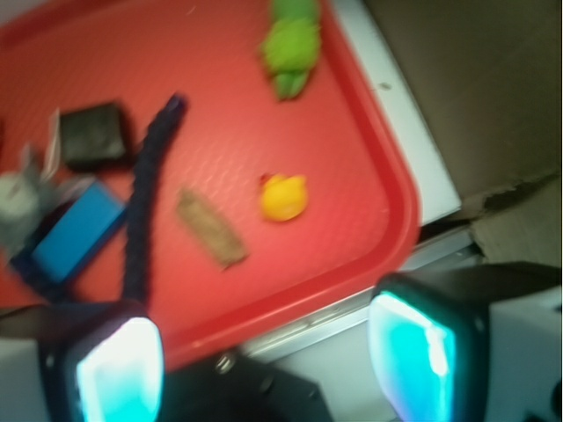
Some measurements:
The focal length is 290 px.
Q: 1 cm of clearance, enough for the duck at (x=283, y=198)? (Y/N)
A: N
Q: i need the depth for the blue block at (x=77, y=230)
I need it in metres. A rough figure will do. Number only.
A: 0.20
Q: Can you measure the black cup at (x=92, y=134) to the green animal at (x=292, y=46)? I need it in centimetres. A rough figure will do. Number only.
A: 16
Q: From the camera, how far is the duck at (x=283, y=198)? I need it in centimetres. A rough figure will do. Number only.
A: 21
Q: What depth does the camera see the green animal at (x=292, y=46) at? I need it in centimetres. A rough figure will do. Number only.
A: 22
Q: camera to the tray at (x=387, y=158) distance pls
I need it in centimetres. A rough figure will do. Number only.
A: 22
